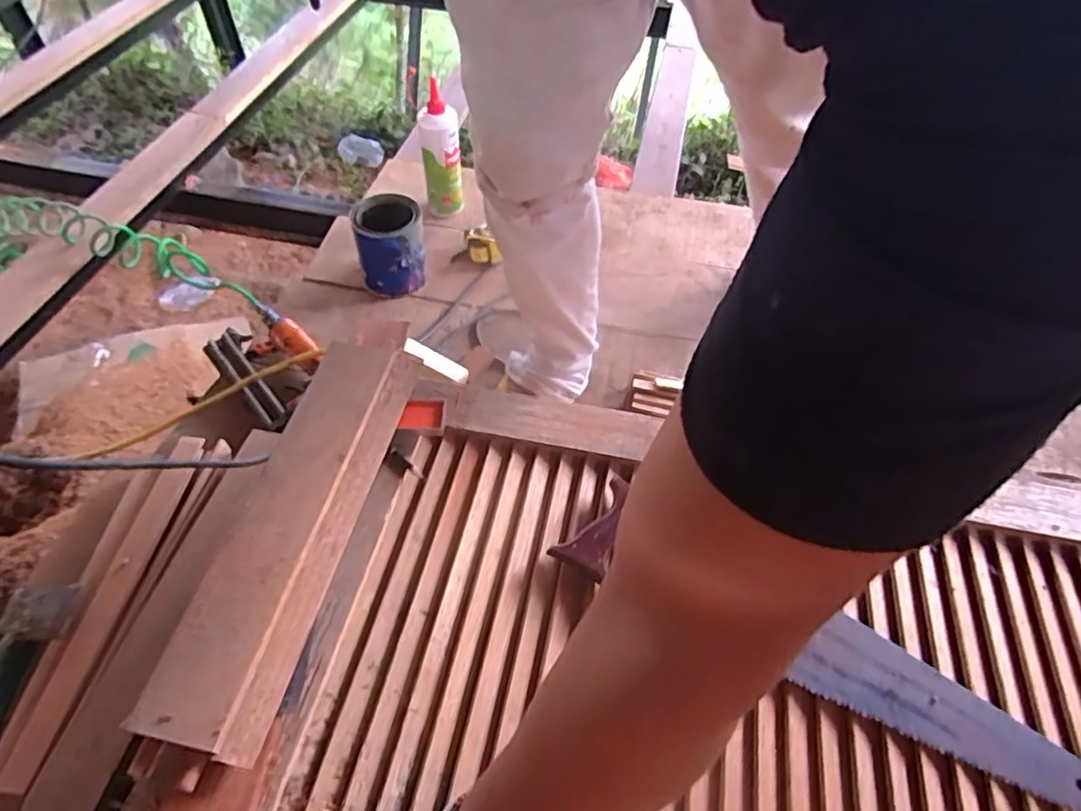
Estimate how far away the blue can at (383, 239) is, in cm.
104.8
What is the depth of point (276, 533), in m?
0.56
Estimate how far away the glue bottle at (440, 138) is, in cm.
112.8
